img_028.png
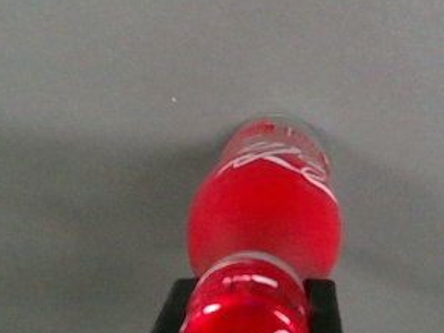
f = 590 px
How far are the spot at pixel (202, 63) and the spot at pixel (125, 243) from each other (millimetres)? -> 104
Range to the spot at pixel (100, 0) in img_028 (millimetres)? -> 301
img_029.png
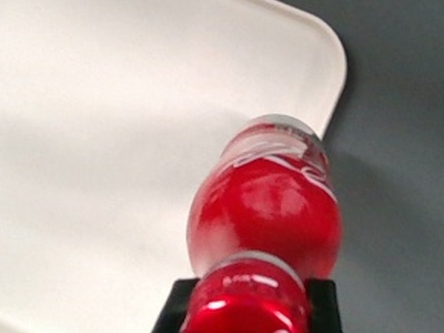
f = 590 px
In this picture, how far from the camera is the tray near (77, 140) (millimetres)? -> 387
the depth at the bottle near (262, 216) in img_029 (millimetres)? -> 176
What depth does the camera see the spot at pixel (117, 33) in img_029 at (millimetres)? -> 377
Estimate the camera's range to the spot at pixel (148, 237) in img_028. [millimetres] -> 324
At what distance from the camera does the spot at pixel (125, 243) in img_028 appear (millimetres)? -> 326
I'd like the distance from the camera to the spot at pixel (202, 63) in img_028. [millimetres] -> 301
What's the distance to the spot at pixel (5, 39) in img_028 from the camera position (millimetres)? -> 311
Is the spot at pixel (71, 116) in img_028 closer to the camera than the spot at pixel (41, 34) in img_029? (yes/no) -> yes
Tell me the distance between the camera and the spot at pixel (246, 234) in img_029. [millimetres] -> 174
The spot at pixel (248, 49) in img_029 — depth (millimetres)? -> 363
